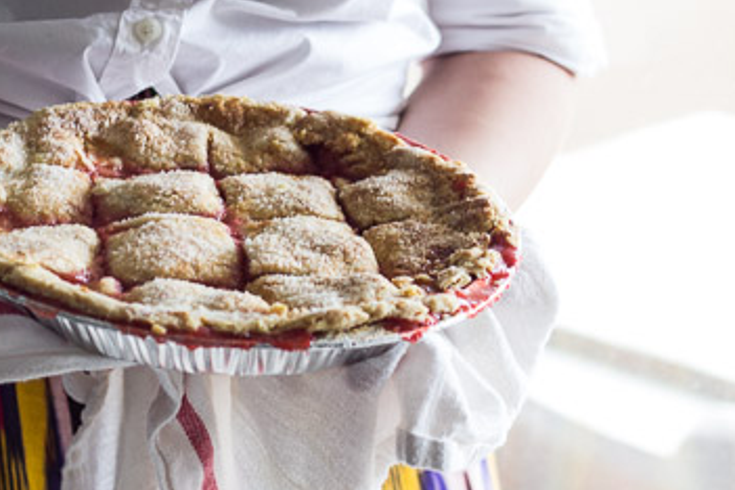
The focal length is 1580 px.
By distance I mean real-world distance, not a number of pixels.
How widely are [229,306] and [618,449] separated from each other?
3.36 ft

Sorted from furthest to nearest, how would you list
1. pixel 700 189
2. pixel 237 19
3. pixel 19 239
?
pixel 700 189
pixel 237 19
pixel 19 239

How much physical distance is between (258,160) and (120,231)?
0.10 meters

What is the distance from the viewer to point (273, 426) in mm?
733

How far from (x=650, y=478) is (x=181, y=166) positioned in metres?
0.94

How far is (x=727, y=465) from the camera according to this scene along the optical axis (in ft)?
5.04

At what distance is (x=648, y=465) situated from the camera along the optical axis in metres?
1.61

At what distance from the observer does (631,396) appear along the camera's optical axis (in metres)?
1.60

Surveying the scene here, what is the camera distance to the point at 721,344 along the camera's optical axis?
1.53 metres

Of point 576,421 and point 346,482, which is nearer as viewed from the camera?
point 346,482

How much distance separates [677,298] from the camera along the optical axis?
155cm

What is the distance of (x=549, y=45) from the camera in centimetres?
100

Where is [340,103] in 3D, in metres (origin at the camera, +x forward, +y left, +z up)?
(0.94, 0.02, 0.08)

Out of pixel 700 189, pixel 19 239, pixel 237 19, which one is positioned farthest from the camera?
pixel 700 189

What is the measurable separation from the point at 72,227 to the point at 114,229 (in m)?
0.02

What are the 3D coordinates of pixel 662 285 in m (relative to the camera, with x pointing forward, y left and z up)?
(1.56, -0.29, -0.04)

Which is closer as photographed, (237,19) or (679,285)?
(237,19)

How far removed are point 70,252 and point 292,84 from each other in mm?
241

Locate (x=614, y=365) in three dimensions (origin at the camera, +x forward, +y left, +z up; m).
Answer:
(1.60, -0.25, -0.12)

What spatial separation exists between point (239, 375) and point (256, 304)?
6 cm

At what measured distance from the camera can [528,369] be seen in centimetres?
78

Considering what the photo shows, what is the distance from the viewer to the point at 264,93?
911 millimetres
